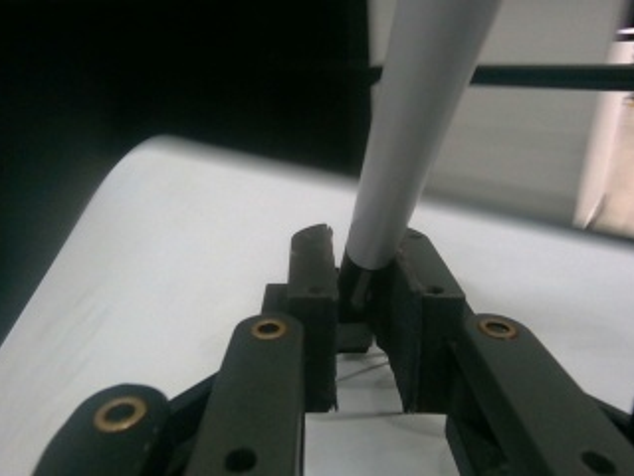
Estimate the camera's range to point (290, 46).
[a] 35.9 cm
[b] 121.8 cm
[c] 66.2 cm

b

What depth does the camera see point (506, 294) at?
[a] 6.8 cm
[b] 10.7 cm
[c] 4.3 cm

b

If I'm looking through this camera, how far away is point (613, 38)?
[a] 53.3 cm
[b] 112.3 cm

b

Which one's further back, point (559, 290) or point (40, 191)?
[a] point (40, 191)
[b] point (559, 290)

a

